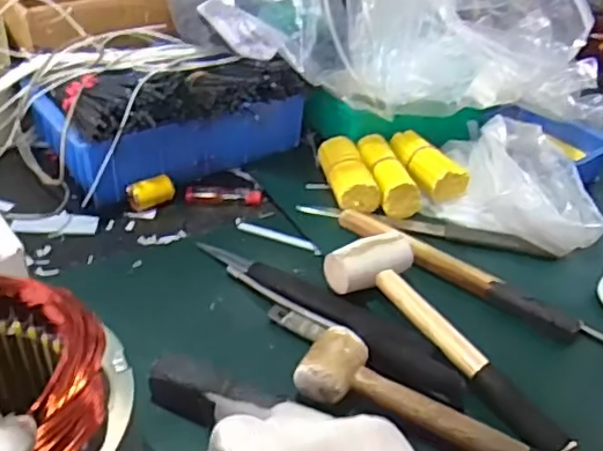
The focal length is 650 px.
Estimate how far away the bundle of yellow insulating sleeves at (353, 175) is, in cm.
74.9
